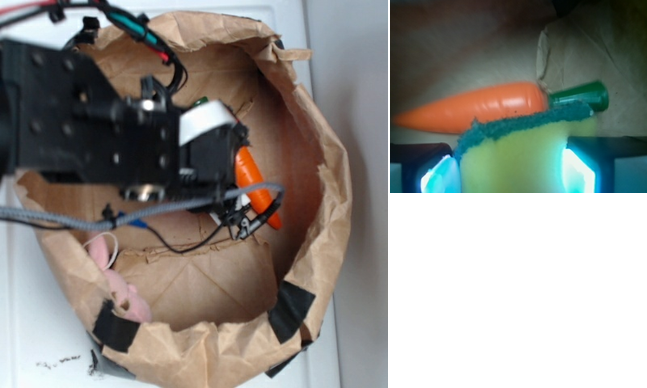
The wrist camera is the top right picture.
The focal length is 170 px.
The depth at the surface at (487, 62) is 12cm.
The depth at the surface at (507, 33) is 12cm.
The depth at the surface at (512, 1) is 11cm.
The depth at the surface at (449, 89) is 11cm.
The depth at the surface at (396, 88) is 10cm.
